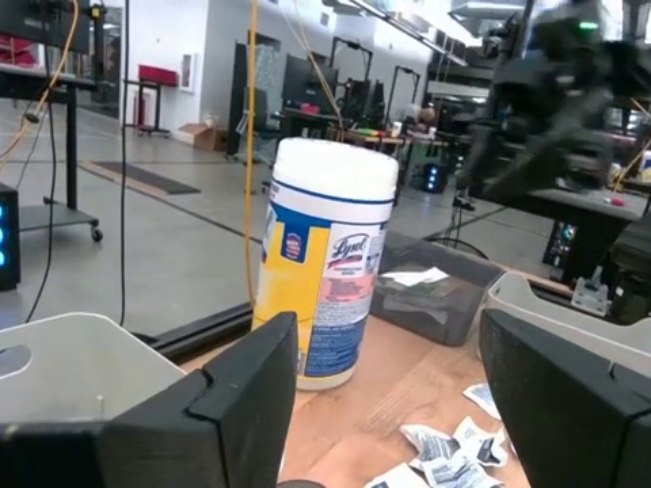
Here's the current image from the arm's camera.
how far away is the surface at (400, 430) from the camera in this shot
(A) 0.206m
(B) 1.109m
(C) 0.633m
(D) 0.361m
D
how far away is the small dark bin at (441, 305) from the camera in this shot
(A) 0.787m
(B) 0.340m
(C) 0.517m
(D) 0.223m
C
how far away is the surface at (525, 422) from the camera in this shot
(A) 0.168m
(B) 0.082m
B
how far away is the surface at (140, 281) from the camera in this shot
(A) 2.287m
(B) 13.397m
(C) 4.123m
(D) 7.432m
A
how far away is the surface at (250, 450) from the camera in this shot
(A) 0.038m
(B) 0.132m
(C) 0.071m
C
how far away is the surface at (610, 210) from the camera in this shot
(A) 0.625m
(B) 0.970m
B
